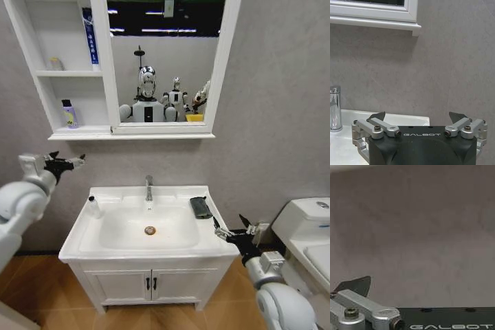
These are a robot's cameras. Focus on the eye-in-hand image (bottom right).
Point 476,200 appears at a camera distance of 442 millimetres.
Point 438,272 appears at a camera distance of 472 millimetres.
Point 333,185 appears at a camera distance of 445 millimetres.
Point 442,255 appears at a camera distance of 465 millimetres.
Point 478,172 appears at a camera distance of 431 millimetres.
